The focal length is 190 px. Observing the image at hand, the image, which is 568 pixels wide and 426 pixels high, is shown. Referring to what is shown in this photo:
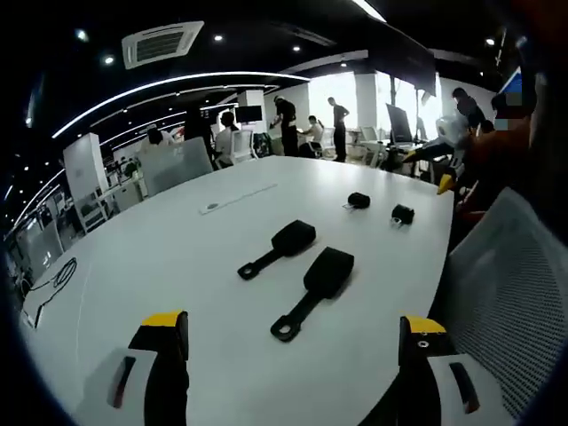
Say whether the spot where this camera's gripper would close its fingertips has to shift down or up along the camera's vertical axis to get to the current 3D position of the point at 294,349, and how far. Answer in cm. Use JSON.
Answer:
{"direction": "down", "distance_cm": 8.7}

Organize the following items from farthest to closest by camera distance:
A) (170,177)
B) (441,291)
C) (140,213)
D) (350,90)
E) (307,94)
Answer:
(307,94) → (350,90) → (170,177) → (140,213) → (441,291)

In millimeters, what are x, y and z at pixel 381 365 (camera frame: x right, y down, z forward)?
(100, 159, 151)

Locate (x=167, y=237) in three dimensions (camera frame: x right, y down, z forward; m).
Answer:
(-0.330, 0.033, 0.413)

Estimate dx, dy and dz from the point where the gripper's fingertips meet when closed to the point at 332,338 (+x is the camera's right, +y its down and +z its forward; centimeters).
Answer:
(4.4, 7.8, 7.7)

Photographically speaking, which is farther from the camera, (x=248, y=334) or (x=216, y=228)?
(x=216, y=228)

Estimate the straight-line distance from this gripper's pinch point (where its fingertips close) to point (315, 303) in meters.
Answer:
0.137

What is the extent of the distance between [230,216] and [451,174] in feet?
1.798

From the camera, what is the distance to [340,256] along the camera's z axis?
0.272m

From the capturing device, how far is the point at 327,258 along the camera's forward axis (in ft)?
0.896

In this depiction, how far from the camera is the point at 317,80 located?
424.5 cm

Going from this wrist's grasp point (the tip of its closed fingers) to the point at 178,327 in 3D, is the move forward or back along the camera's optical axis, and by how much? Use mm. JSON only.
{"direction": "back", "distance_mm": 39}

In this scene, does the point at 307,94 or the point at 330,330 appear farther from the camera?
the point at 307,94

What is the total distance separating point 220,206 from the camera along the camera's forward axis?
0.541m

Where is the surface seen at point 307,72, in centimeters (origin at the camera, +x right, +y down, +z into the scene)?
(41.0, -432.7, 401.5)

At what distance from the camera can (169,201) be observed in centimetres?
64.1

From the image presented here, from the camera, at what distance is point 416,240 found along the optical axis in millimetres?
333

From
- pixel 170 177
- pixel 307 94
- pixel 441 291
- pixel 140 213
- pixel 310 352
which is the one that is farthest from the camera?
pixel 307 94

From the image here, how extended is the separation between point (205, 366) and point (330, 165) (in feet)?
2.923

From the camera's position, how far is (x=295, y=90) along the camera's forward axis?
4.815 metres

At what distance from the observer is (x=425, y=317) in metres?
0.189

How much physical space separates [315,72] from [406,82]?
8.342ft

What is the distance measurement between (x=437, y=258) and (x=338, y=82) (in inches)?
210.87

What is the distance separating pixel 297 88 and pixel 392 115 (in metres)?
5.451

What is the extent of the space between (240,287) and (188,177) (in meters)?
0.971

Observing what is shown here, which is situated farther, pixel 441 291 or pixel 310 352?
pixel 441 291

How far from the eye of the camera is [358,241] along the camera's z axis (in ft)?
1.142
